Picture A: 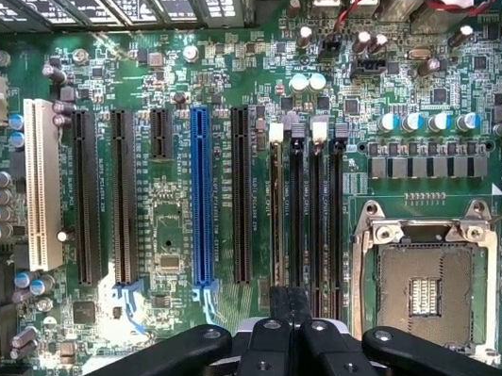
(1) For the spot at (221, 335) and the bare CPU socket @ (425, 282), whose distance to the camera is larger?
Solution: the bare CPU socket @ (425, 282)
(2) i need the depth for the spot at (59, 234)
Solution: 7.5 inches
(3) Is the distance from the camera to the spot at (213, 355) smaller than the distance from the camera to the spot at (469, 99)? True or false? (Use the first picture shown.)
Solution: true
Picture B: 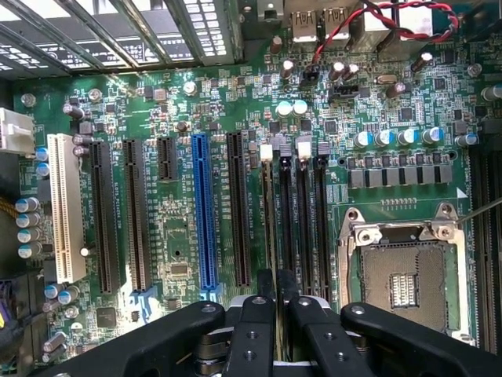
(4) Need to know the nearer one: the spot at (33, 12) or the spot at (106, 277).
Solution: the spot at (33, 12)
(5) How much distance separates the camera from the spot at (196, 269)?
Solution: 7.5 inches
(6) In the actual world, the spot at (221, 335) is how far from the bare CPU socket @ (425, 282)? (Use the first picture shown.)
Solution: 5.3 inches
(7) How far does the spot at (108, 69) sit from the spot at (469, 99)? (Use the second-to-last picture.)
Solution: 7.5 inches
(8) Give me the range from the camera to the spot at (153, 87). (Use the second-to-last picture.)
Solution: 7.8 inches
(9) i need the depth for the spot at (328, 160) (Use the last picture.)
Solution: 7.0 inches
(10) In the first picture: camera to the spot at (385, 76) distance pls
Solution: 7.6 inches
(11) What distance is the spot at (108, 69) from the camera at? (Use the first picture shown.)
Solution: 7.8 inches
